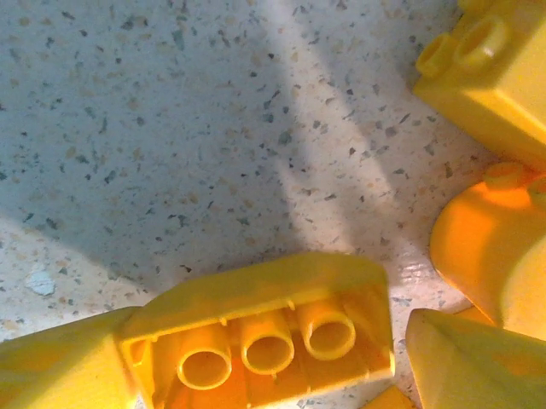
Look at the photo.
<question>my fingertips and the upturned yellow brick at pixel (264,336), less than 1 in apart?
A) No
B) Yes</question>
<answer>B) Yes</answer>
